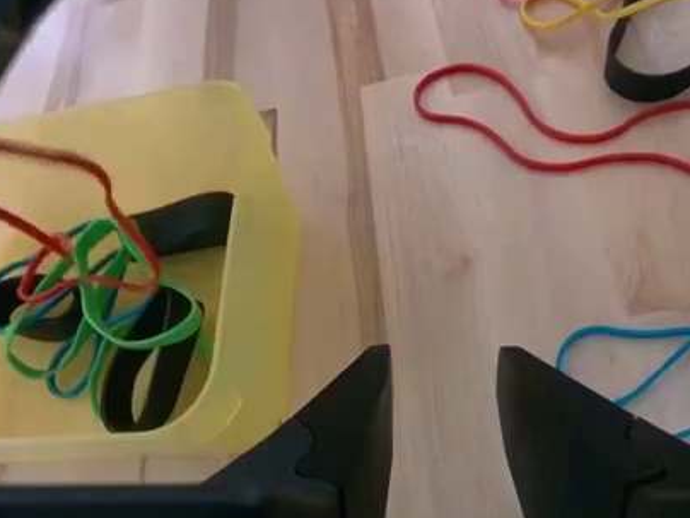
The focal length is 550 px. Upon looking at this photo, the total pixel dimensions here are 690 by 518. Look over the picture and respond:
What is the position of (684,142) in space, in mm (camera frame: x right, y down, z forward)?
(137, -47, 212)

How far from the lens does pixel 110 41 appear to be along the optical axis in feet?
1.157

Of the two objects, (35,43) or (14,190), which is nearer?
(14,190)

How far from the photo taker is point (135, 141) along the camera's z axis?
0.230 meters

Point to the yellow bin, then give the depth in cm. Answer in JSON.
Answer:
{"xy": [257, 217], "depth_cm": 19.2}

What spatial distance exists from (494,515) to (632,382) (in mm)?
64

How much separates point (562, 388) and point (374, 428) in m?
0.030

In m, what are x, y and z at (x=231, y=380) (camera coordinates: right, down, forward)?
(-0.032, 0.035, 0.160)

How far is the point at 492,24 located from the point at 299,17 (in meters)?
0.109

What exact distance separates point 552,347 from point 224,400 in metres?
0.112

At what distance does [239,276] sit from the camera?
0.171 m

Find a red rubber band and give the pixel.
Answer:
(35, 202)

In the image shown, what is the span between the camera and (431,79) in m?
0.265

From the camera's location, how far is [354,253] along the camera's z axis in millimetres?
232

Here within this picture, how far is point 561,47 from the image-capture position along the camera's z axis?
0.252 metres

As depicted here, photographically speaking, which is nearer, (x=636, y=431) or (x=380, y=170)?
(x=636, y=431)

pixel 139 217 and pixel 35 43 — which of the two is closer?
pixel 139 217

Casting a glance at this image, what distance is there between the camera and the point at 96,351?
238mm

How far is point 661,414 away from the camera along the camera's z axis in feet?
0.555
